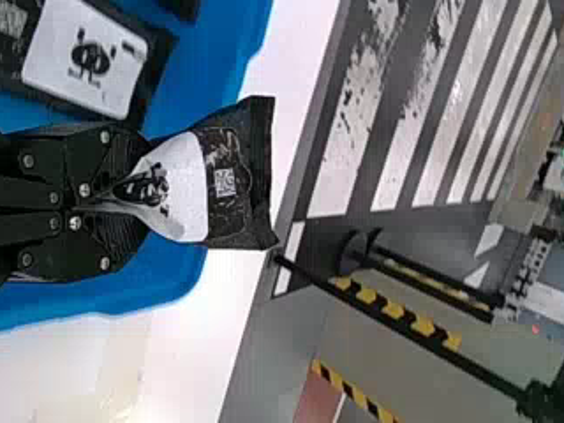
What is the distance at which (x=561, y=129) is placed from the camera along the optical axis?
7.943 meters

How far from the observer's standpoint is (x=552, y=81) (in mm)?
5596

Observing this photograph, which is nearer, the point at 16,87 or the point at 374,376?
the point at 16,87

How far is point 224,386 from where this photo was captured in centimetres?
55.4

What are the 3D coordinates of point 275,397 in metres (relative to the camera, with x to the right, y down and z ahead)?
(-0.041, 1.218, 2.488)

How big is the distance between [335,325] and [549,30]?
4480 mm

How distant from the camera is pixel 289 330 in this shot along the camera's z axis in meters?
2.308

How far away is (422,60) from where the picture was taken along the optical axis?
7.737 feet

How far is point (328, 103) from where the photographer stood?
5.883 feet

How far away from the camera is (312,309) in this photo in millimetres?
2436

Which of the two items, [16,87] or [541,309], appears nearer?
[16,87]

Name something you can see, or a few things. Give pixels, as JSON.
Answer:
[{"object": "black packet", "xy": [228, 177]}]

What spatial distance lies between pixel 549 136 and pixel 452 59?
16.923 feet

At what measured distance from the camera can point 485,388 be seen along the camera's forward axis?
6.589 feet

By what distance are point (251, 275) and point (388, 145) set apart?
209.9 cm

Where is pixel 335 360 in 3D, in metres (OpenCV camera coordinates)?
(0.361, 1.006, 2.579)

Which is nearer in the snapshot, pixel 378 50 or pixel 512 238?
pixel 378 50

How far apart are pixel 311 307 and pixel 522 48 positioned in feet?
11.810
